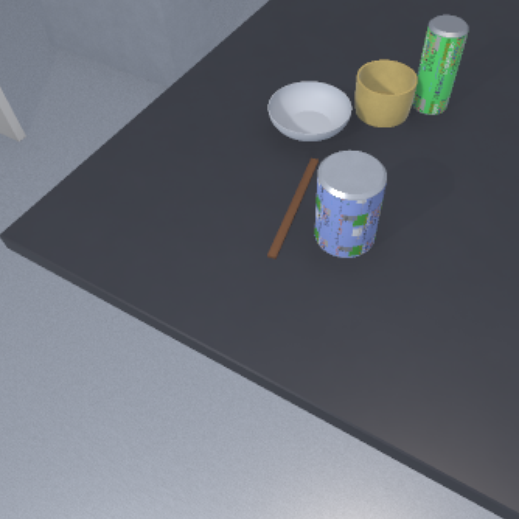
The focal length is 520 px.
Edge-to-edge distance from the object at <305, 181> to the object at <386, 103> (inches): 4
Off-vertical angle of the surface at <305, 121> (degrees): 90
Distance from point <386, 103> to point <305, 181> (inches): 6
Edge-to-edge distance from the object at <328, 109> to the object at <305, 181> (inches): 1
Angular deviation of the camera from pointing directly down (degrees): 36
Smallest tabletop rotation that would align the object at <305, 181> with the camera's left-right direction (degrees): 69
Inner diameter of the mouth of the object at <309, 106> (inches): 5
